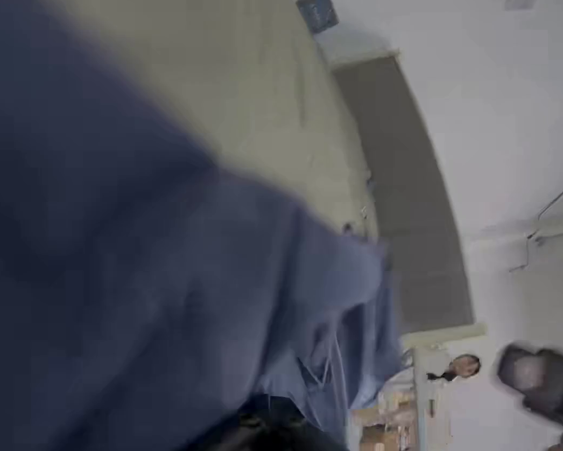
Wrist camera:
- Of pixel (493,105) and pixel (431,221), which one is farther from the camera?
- pixel (493,105)
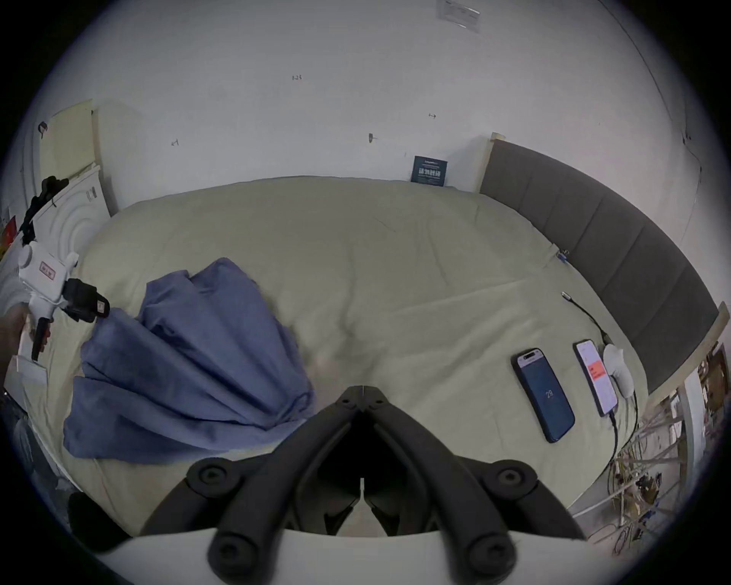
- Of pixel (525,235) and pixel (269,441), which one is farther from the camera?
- pixel (525,235)
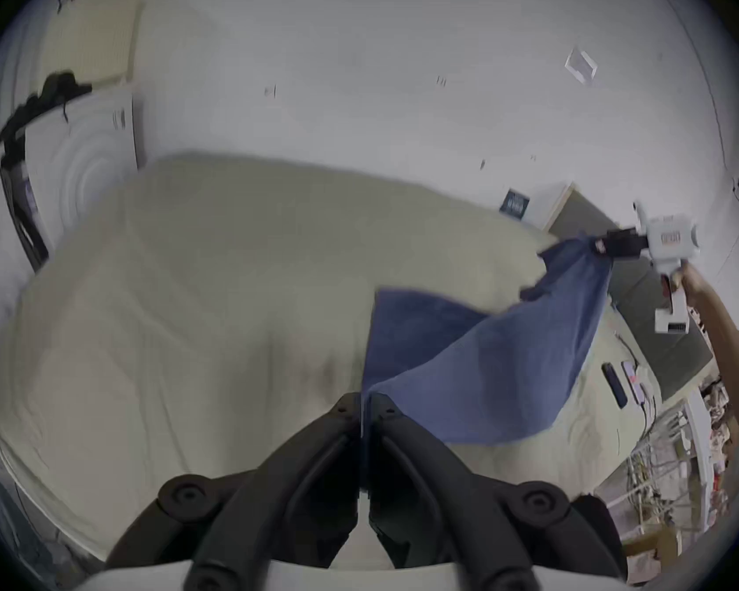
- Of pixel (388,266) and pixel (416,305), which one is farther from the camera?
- pixel (388,266)
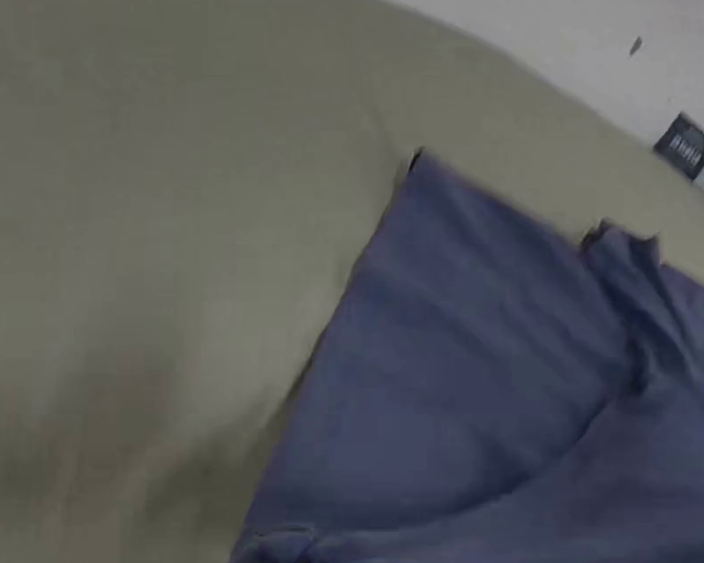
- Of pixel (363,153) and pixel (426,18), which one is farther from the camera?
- pixel (426,18)
